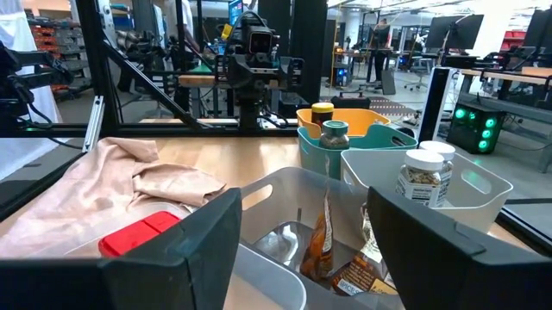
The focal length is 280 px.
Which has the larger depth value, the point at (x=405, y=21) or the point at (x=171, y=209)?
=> The point at (x=405, y=21)
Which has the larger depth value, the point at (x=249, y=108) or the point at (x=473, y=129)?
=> The point at (x=473, y=129)
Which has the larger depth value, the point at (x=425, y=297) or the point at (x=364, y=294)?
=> The point at (x=364, y=294)
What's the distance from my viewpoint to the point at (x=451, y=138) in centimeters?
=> 313.5cm
